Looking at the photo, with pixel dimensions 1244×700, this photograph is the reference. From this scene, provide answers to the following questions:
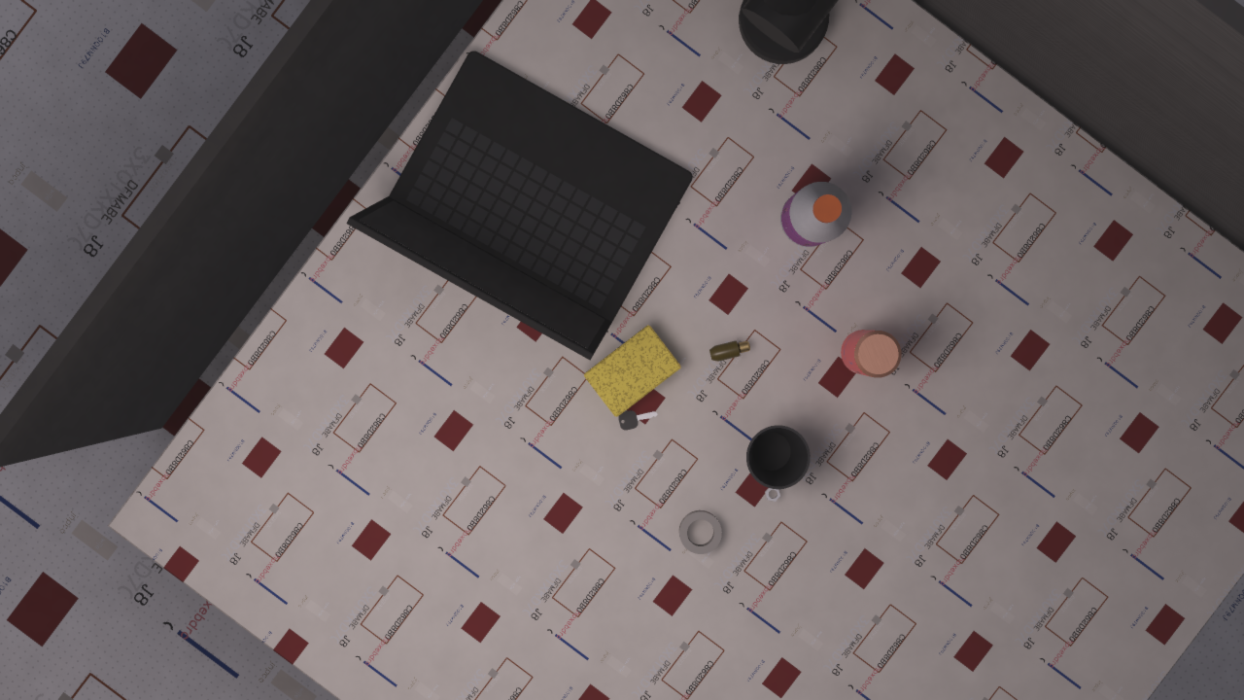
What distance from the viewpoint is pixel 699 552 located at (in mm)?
2171

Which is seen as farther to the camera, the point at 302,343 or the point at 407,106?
the point at 407,106

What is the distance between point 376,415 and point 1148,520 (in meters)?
0.929

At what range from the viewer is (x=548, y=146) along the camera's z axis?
216.9cm

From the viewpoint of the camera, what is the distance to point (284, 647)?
2.192 meters

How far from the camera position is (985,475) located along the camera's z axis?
218.8 cm

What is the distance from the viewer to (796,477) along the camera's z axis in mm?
2101

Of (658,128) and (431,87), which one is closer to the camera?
(658,128)

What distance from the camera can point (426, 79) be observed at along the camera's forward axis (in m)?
2.894

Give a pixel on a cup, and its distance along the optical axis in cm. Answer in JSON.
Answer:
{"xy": [777, 457], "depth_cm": 218.4}

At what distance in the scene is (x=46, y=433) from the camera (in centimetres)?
224.0

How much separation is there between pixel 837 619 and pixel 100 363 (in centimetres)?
94.8

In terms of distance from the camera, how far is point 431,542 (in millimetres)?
2189

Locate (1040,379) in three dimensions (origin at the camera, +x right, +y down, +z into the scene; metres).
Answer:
(0.499, 0.035, 2.186)

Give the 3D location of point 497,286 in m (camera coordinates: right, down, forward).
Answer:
(-0.139, -0.071, 2.045)

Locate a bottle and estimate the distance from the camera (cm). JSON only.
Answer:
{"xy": [815, 214], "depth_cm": 197.8}

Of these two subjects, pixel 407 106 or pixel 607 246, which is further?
pixel 407 106

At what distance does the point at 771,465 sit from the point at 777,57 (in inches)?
18.91

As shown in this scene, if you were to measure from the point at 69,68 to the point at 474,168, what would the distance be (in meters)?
1.032
